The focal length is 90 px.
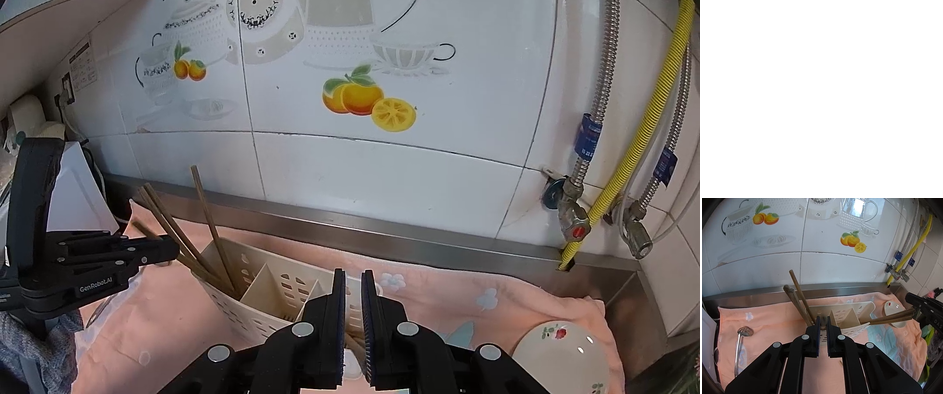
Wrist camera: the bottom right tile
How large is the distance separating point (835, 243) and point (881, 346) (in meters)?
0.415

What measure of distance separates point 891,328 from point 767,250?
58.0cm

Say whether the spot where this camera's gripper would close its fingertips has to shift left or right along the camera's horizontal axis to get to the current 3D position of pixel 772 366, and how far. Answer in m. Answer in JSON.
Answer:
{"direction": "left", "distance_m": 0.034}

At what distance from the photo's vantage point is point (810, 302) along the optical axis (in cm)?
31.3

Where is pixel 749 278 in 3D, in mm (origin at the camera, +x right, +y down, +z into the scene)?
(-222, -50, 209)

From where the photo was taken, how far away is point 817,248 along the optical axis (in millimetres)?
218

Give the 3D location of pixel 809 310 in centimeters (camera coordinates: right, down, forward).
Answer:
(-3.0, 3.3, 19.8)

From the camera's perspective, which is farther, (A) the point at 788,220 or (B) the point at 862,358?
(A) the point at 788,220

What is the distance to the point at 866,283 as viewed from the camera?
37.3cm

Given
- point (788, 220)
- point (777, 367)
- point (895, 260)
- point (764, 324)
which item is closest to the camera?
point (777, 367)

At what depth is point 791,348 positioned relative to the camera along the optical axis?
62 mm

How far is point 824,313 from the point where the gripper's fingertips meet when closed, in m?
0.099

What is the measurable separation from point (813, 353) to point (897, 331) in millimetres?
499

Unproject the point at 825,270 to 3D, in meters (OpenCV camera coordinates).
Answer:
(0.005, -0.076, 0.278)

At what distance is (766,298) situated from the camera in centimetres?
25.1

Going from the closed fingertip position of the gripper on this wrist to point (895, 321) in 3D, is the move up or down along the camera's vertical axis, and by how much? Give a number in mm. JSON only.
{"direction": "down", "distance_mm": 27}

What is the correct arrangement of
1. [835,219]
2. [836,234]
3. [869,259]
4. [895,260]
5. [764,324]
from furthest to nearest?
1. [895,260]
2. [869,259]
3. [764,324]
4. [836,234]
5. [835,219]

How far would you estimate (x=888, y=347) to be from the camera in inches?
11.06

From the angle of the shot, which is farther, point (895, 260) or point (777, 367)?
point (895, 260)

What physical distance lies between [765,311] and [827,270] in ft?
0.812

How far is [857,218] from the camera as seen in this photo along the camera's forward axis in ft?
0.566

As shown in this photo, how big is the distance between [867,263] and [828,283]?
16.5 centimetres

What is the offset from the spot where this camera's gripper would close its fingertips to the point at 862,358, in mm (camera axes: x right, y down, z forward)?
(34, 20, -69)

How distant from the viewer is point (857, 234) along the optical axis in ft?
0.690

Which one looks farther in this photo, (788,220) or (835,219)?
(835,219)

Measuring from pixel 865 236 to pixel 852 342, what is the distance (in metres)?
0.284

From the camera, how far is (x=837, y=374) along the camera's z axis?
20.6 centimetres
